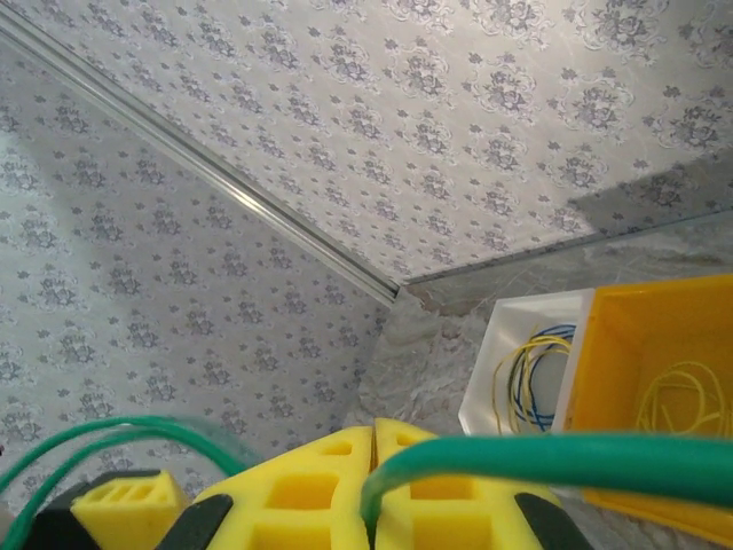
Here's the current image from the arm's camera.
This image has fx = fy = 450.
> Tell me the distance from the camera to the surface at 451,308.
28.1in
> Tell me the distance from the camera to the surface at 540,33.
15.2in
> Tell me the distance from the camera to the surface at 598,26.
14.3in
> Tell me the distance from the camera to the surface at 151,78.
25.7in
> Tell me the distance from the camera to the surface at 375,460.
3.0in
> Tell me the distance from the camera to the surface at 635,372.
16.1in
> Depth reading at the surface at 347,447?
3.2in
